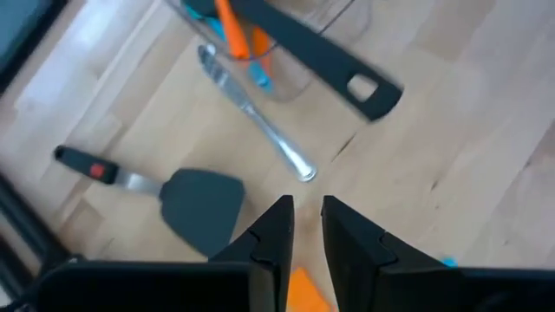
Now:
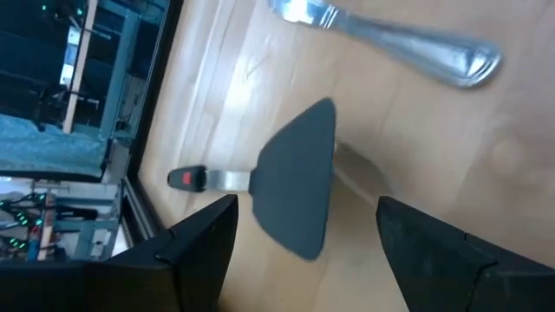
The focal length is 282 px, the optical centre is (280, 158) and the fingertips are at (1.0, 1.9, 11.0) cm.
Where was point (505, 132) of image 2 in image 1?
[311, 204]
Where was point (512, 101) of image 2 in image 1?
[315, 192]
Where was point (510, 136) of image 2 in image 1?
[311, 206]
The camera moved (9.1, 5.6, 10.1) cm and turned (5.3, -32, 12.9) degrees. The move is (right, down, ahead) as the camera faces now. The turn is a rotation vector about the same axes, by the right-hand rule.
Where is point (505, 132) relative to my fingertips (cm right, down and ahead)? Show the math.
Match in image 1: (311, 204)
Lens distortion: small
Without the rotation = (311, 204) rotated by (-5.3, 32, -12.9) degrees = (522, 216)
Parallax in y = 216 − 132 = 84 px
Pixels from centre = 216 − 158 = 58 px
Depth = (focal length × move down − pixels from centre × move ahead) / parallax = (282 × 5.6 − 58 × 10.1) / 84 = (1579.2 − 585.8) / 84 = 993.4 / 84 = 11.8 cm
Right of the camera ≈ 9.6 cm
Down from the camera ≈ -1.1 cm
From the fingertips = (right, down, depth) − fingertips = (9.6, -1.1, 11.8) − (1.0, 1.9, 11.0) = (8.6, -3.0, 0.8) cm
Between the fingers? no
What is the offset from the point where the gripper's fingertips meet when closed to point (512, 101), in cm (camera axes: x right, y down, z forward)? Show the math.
Match in image 1: (315, 192)
Lens distortion: small
Without the rotation = (315, 192) rotated by (-5.3, 32, -12.9) degrees = (524, 200)
Parallax in y = 200 − 101 = 99 px
Pixels from centre = 200 − 158 = 42 px
Depth = (focal length × move down − pixels from centre × move ahead) / parallax = (282 × 5.6 − 42 × 10.1) / 99 = (1579.2 − 424.2) / 99 = 1155 / 99 = 11.7 cm
Right of the camera ≈ 9.8 cm
Down from the camera ≈ -2.4 cm
From the fingertips = (right, down, depth) − fingertips = (9.8, -2.4, 11.7) − (1.0, 1.9, 11.0) = (8.8, -4.3, 0.7) cm
Between the fingers? no
